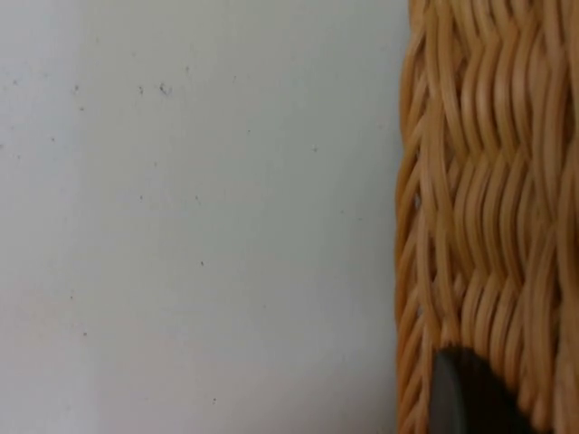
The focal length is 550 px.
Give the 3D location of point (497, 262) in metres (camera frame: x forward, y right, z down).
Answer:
(0.123, 0.045, 0.008)

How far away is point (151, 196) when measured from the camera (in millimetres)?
156

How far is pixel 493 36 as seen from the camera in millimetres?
125

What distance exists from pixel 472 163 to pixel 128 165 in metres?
0.090

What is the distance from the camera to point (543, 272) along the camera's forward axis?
0.358 feet

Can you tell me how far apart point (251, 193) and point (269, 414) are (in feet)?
0.231

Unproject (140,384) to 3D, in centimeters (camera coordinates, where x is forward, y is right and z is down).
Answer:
(15.9, -4.3, 4.5)

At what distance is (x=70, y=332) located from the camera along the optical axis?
148mm

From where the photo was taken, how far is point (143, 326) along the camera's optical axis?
15.8 centimetres

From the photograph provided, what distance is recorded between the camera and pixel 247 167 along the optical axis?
0.168 metres

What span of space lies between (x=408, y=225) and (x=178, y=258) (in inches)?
2.60

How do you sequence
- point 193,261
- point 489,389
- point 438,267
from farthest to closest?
1. point 193,261
2. point 438,267
3. point 489,389

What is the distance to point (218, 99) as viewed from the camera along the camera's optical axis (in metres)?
0.163

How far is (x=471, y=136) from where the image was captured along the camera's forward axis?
5.08 inches

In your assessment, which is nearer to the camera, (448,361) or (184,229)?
(448,361)

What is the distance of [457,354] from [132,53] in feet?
0.369

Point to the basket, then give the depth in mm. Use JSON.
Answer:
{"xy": [488, 200], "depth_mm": 123}

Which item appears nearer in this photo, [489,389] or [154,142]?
[489,389]
